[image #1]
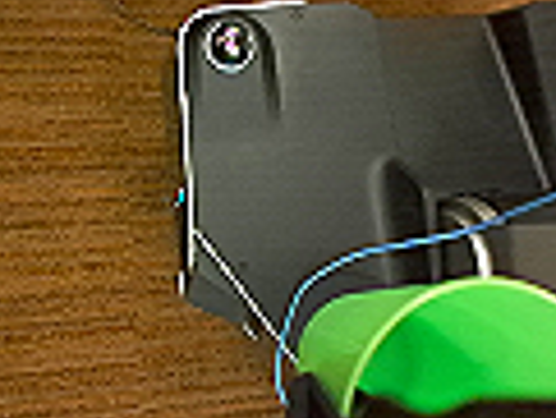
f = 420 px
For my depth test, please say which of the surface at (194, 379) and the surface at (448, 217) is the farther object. The surface at (194, 379) sits farther back.
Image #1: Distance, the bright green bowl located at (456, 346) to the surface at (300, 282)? Roughly 23.9 cm.
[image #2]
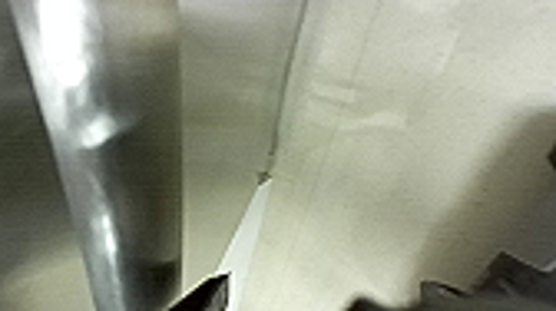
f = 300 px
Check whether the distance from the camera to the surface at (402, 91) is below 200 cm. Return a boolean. True
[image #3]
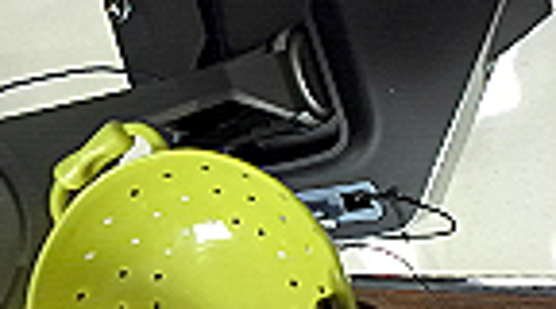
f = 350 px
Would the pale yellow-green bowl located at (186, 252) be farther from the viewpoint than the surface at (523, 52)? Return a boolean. False
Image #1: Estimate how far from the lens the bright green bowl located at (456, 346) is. I'd estimate 17.9 cm.
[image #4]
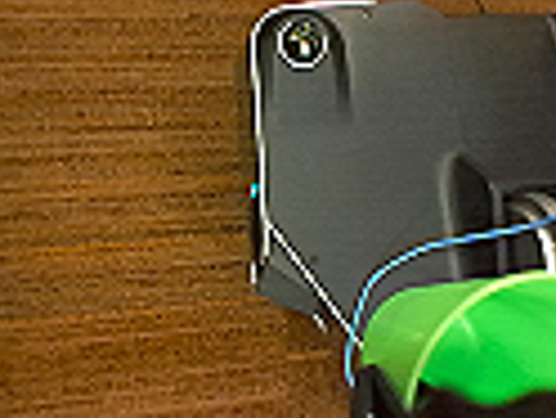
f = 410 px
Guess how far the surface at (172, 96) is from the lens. Looks like 74.0 cm.
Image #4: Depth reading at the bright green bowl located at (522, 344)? Somewhere near 15.8 cm.
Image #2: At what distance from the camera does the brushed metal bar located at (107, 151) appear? Estimated at 10.5 cm.
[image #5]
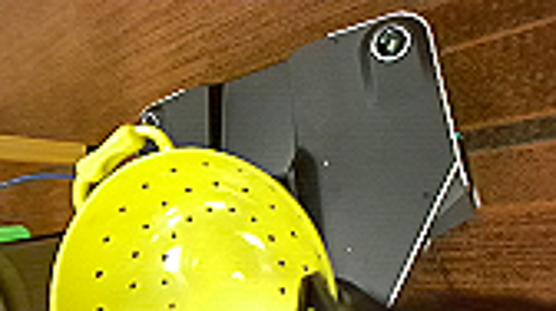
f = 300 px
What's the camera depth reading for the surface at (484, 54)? I'd say 63.1 cm.
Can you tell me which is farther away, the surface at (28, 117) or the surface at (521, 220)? I think the surface at (28, 117).
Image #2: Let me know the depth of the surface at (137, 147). About 11.4 cm from the camera.
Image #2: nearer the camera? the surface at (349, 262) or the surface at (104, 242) The surface at (104, 242) is closest.
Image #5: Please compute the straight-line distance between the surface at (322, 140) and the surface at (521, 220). Best guess: 44.1 cm.
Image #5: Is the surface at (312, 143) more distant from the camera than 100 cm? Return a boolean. False
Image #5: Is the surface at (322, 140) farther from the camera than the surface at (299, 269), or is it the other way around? the surface at (322, 140)
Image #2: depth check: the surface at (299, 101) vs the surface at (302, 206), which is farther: It's the surface at (302, 206).
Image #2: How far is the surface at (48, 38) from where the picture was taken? Roughly 8.7 cm from the viewpoint.
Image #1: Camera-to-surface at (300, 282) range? The surface at (300, 282) sits about 41.3 cm away.
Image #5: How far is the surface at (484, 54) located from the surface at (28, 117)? About 187.1 cm.
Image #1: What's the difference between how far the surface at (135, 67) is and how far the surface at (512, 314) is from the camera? Around 56.5 cm, I think.
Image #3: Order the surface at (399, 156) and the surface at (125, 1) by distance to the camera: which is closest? It's the surface at (399, 156).
